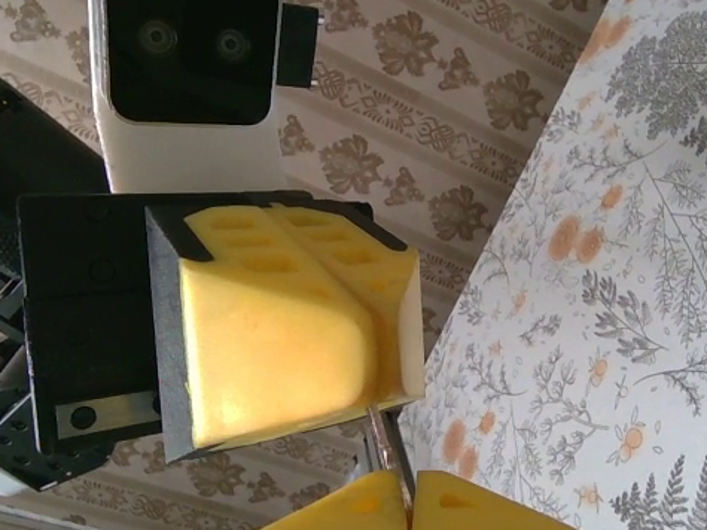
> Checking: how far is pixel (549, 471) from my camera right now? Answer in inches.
14.4 inches
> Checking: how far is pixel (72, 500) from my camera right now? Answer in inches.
28.8 inches
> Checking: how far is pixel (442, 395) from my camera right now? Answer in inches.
22.4 inches
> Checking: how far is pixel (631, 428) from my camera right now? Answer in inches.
12.3 inches
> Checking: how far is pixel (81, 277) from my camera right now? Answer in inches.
5.8 inches
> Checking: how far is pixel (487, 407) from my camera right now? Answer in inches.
18.7 inches
